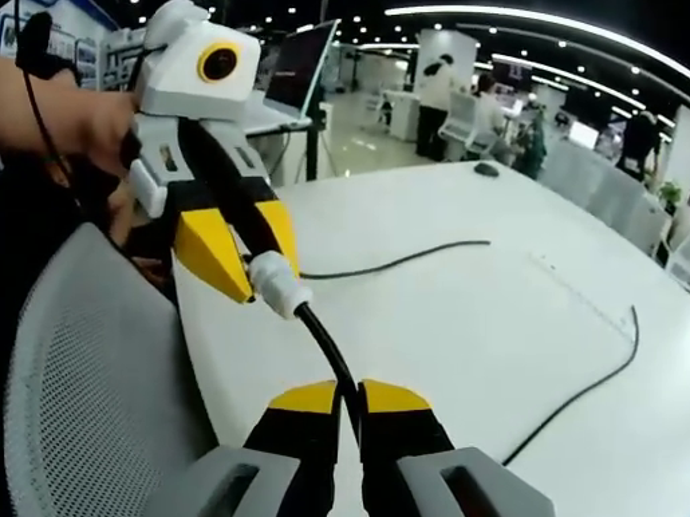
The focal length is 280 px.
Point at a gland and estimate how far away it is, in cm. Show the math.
Pixel: (280, 285)
Edges: (260, 298), (294, 273)
Size in pixels = sqrt((294 - 260)**2 + (298 - 273)**2) = 42 px
True size ~ 1.9 cm
Distance from the camera = focal length * true size / size in pixels = 280 * 1.9 / 42 = 12.7 cm
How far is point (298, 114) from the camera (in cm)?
57.9
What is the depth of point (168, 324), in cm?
28.6
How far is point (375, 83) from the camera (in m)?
4.909
